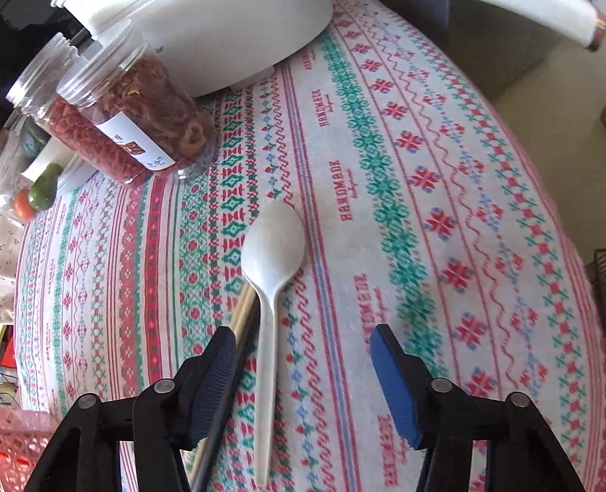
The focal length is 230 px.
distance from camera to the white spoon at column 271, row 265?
The white spoon at column 271, row 265 sits about 140 mm away.

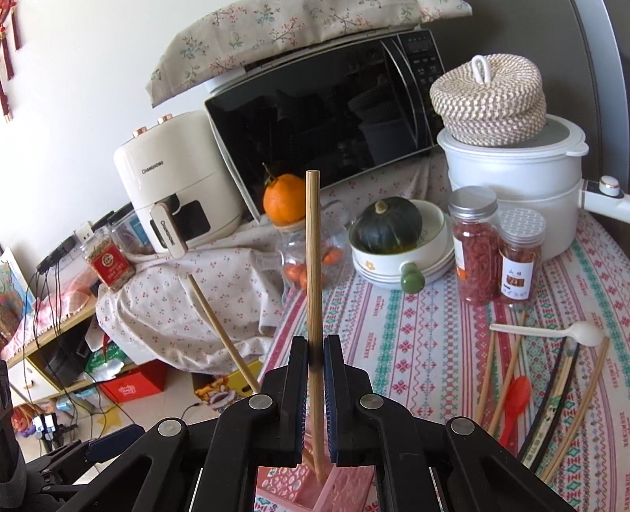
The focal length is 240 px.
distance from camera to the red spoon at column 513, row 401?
The red spoon at column 513, row 401 sits about 222 mm away.

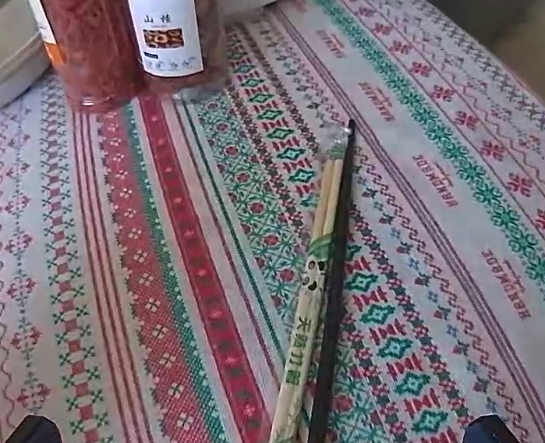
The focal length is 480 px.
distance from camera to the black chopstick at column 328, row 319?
The black chopstick at column 328, row 319 sits about 209 mm away.

